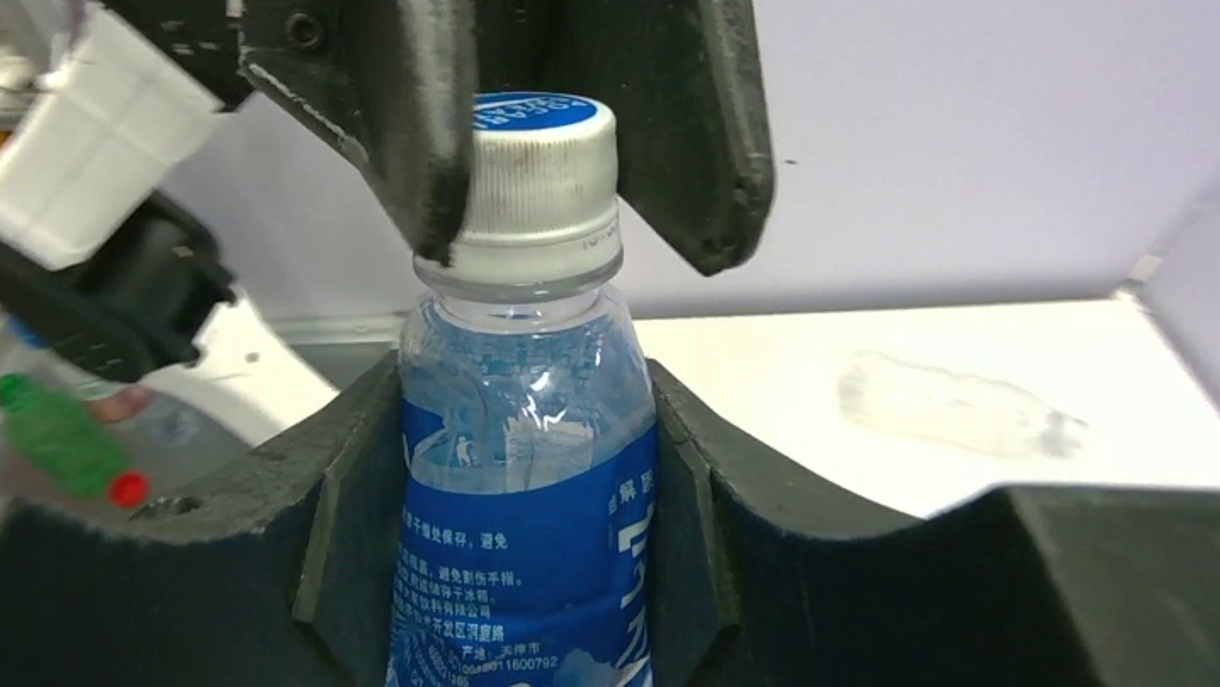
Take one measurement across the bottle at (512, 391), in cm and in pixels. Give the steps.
True size ≈ 3.7 cm
Endpoints: (403, 388), (651, 395)
Apparent size = √((651 - 403)² + (395 - 388)²) = 248 px
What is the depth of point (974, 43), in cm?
59.6
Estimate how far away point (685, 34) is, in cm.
9.1
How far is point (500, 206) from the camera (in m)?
0.09
